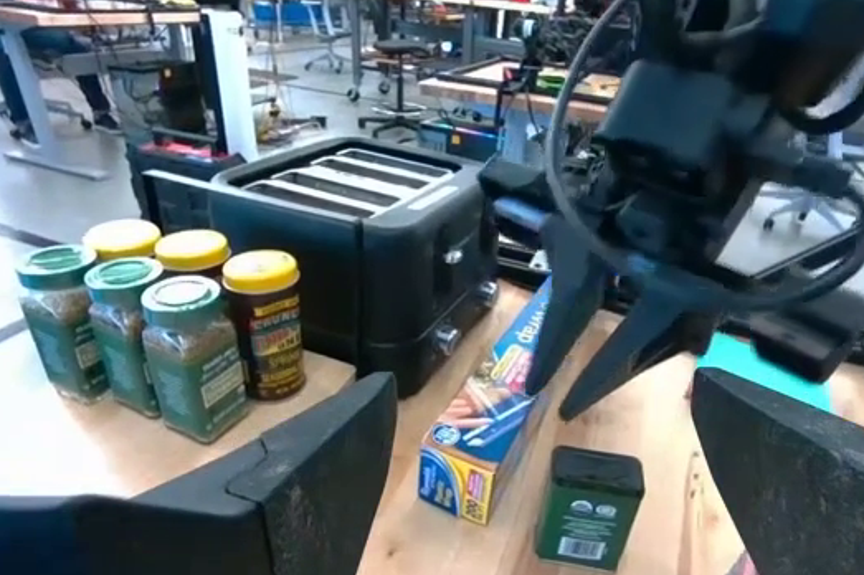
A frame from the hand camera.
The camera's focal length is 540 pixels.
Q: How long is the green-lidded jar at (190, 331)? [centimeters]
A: 11.5
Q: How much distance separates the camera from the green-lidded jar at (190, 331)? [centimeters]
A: 33.3
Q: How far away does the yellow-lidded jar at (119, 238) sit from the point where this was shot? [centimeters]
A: 39.1
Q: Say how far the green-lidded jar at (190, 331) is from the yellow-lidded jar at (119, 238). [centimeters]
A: 12.3
